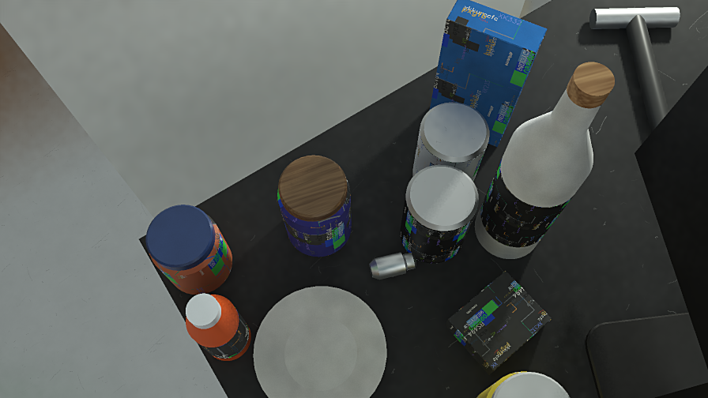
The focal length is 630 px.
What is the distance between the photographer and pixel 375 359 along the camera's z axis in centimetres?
66.3

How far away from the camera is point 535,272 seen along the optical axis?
715 millimetres

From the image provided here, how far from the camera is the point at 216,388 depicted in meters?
1.463

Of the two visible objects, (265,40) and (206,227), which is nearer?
(206,227)

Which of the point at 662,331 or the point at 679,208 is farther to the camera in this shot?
the point at 662,331

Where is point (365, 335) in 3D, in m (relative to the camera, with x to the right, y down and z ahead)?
(0.012, 0.147, 0.677)

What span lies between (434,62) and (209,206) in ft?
3.129

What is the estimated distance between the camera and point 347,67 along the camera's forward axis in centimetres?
134.1

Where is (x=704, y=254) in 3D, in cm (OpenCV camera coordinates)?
(32.3, 5.1, 57.9)

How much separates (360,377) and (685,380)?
33.9 cm

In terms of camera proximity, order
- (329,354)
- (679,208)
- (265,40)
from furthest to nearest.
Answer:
(265,40) > (329,354) > (679,208)

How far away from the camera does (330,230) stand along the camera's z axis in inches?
25.74

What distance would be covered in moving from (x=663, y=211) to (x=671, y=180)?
0.037 meters

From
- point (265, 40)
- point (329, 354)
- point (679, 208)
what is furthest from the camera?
point (265, 40)

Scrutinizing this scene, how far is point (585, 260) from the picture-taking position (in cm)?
72.0

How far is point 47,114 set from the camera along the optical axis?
1773mm

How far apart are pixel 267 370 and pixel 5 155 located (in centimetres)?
140.0

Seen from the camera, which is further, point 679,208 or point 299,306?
point 299,306

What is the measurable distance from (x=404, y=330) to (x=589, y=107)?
32.9 centimetres

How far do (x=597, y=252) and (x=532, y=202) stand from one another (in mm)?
193

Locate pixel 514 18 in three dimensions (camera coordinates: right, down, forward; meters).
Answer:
(0.160, -0.180, 0.627)

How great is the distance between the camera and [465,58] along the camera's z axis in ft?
2.178

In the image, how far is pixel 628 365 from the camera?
0.662 metres
